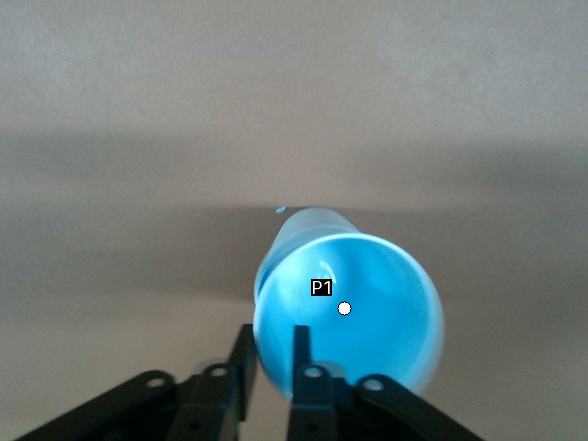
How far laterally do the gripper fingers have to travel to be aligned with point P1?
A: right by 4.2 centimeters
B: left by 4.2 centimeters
A
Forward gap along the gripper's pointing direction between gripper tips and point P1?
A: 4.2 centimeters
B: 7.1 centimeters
B
